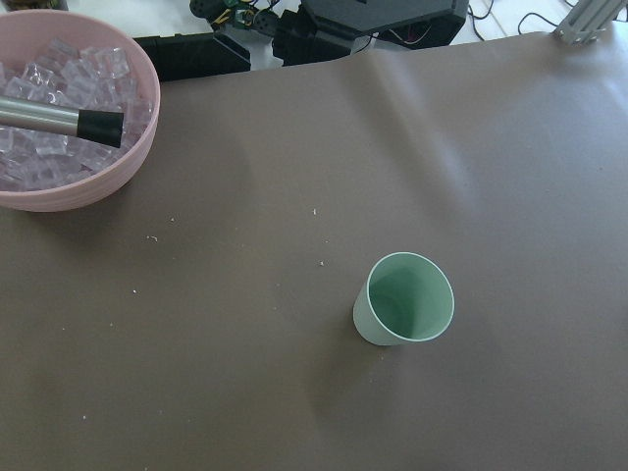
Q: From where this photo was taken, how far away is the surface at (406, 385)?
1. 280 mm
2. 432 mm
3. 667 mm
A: 2
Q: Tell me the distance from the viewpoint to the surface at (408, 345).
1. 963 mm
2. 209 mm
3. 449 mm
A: 3
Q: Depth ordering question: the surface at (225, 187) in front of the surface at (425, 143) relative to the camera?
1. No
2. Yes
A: 2
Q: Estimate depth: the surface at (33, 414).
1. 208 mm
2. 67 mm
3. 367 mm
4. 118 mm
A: 3
